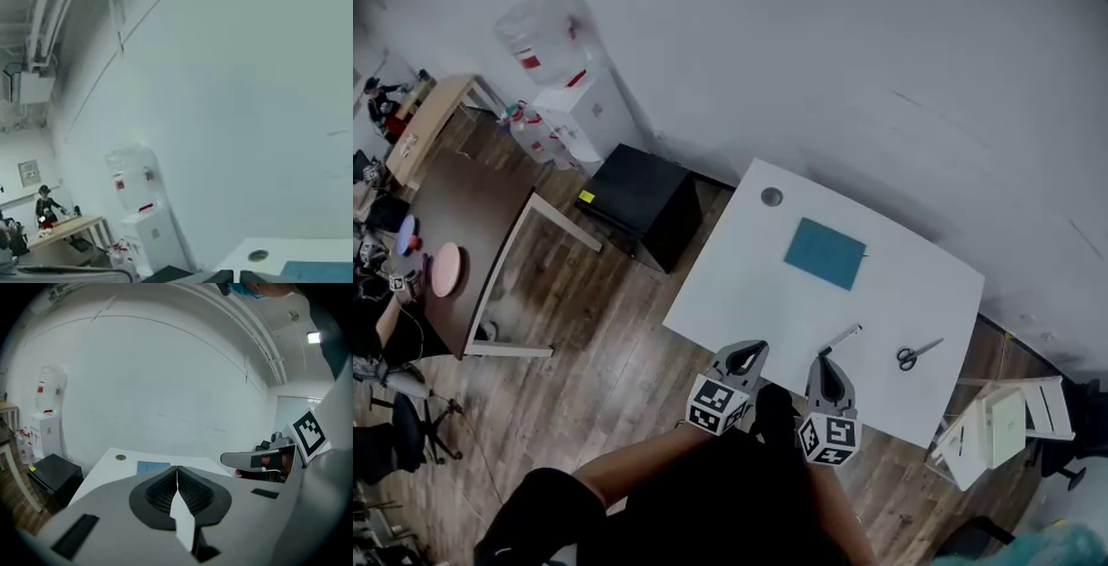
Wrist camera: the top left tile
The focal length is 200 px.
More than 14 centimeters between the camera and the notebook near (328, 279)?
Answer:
Yes.
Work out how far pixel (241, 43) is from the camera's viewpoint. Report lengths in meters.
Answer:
About 0.830 meters.
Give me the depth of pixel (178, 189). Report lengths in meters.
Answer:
About 1.306 meters.
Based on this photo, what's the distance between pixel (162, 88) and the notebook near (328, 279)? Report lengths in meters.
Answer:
About 1.246 meters.
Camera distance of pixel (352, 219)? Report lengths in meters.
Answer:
About 0.515 meters.
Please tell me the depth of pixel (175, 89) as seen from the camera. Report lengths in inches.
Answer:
About 46.9 inches.
